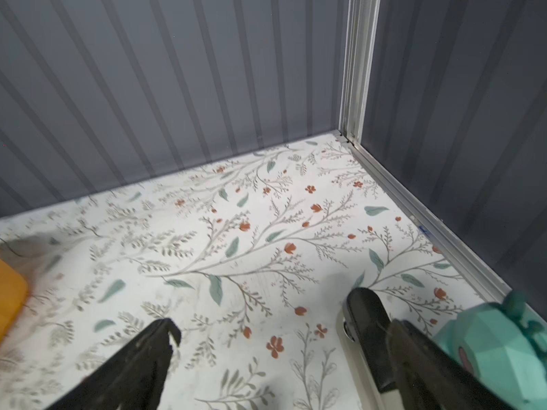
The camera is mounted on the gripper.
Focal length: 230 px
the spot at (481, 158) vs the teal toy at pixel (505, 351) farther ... The spot at (481, 158)
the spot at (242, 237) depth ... 0.33 m
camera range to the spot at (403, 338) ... 0.08 m
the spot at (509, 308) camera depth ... 0.13 m
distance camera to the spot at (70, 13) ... 0.32 m
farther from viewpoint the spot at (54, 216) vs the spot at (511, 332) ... The spot at (54, 216)
